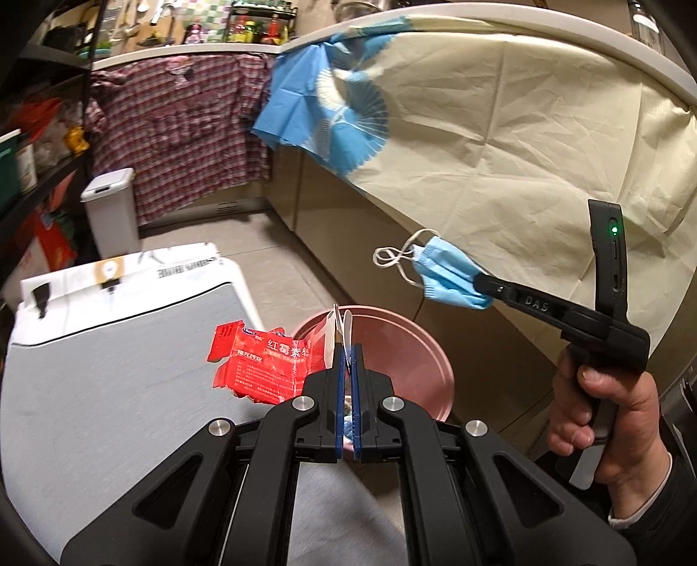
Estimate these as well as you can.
Prompt: From where this photo was taken, how far away is the surface at (x=363, y=442)?
Response: 2.7 in

Prompt: What's the extra depth of the surface at (x=271, y=149) beyond the surface at (x=491, y=128)?
Response: 28.6 in

Prompt: In three-dimensional space, how far apart are the surface at (x=268, y=121) and the surface at (x=416, y=88)?
Response: 21.6 in

Prompt: The surface at (x=416, y=88) — depth?
Response: 13.3 in

Prompt: For this image, determine the depth of the surface at (x=268, y=121).
Response: 27.7 in

Prompt: distance from camera to the surface at (x=550, y=136)?
Response: 8.7 in

Prompt: Report the depth value at the surface at (x=371, y=341).
Response: 19.0 in

